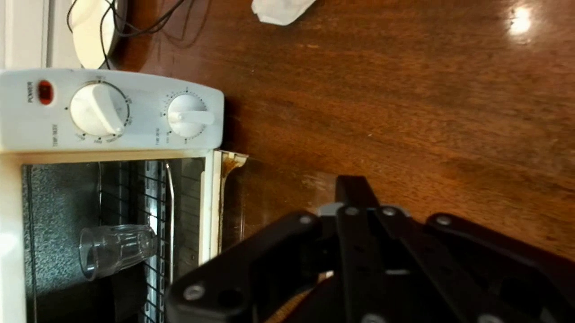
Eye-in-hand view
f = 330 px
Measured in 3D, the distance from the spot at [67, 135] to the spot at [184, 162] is 0.151 m.
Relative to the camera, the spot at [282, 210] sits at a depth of 0.315 m.
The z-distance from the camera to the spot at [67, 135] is 0.239 m.
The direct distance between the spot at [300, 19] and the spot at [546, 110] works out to 0.201 m.
